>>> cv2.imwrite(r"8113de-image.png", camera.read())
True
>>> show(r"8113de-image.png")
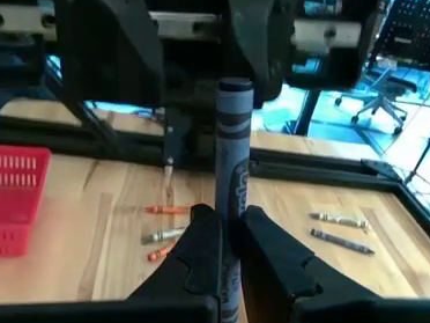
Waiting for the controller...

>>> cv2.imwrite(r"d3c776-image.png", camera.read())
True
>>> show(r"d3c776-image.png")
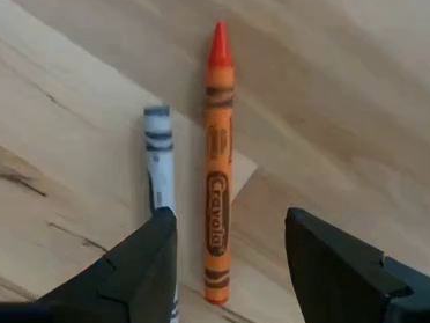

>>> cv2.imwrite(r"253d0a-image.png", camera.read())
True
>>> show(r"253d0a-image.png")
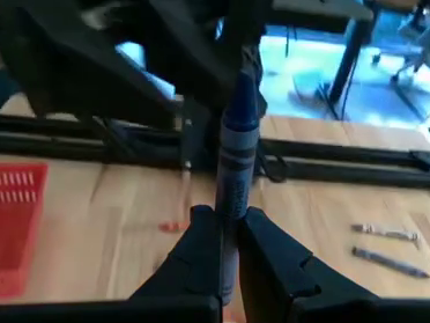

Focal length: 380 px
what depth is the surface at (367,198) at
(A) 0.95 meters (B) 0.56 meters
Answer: B
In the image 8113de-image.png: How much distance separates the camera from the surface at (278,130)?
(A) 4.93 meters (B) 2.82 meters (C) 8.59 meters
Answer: B
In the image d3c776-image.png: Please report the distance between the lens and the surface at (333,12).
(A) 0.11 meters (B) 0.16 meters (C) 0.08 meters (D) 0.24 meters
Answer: A
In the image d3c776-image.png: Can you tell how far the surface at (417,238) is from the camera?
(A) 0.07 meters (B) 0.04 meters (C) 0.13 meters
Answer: C
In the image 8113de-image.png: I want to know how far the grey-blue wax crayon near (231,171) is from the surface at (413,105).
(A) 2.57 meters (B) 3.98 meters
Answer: B
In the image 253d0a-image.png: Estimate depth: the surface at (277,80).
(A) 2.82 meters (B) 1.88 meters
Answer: A
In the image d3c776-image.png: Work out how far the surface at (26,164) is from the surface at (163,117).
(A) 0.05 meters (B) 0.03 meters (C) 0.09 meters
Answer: A
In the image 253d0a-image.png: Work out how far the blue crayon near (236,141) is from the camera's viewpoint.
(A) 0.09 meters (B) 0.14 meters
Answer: A
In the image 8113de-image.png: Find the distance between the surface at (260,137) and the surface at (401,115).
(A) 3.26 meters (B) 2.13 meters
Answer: A
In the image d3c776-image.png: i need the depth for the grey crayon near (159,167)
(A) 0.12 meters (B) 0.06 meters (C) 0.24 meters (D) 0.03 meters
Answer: A
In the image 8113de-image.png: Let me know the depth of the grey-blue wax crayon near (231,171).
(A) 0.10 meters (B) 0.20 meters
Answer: A
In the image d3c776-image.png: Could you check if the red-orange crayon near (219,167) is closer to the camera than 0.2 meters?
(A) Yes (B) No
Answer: A
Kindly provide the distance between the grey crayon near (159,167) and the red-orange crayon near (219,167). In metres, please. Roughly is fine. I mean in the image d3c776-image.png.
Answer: 0.02 meters
